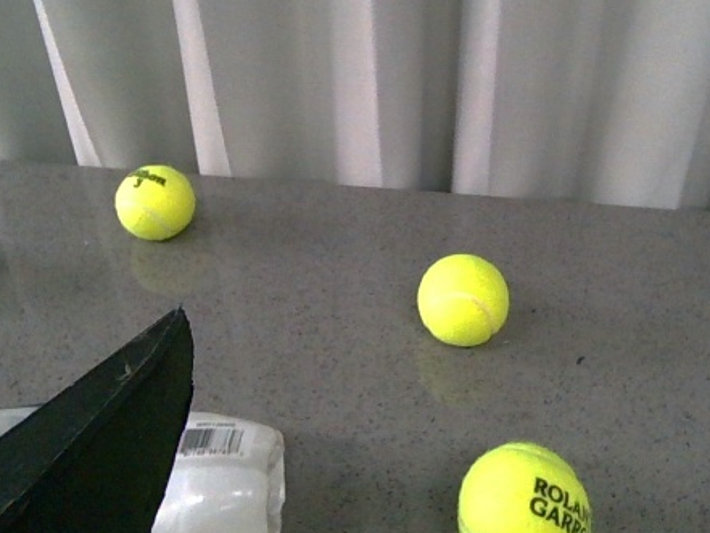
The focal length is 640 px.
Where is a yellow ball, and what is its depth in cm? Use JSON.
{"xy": [522, 509], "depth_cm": 30.3}
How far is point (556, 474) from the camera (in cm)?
32.0
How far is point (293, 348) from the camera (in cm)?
48.0
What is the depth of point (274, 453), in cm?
31.3
